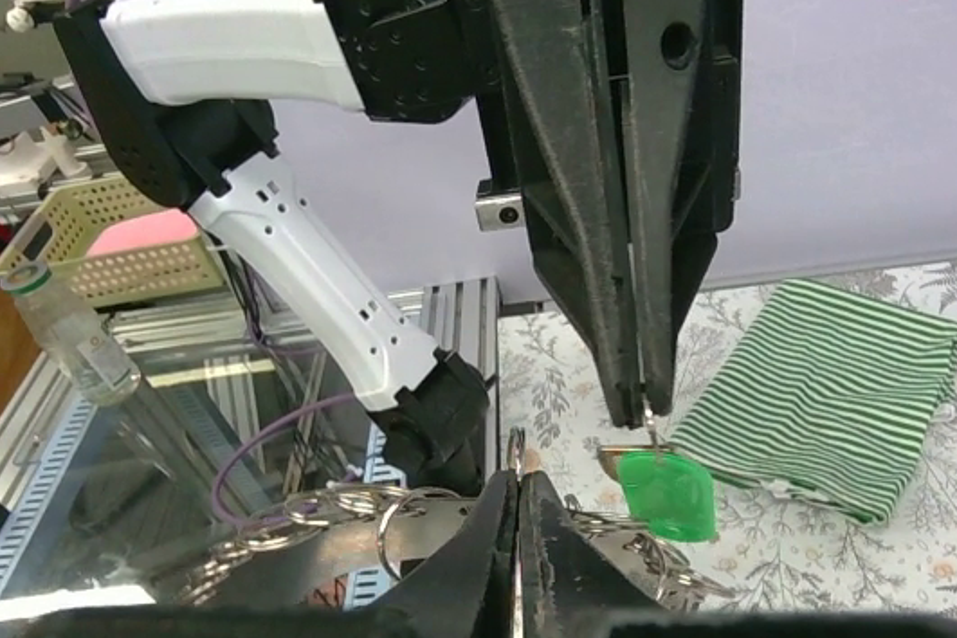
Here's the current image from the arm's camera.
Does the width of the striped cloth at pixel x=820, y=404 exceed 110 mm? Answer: Yes.
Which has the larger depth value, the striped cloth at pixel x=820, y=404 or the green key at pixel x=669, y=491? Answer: The striped cloth.
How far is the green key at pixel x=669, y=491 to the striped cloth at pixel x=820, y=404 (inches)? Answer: 21.2 in.
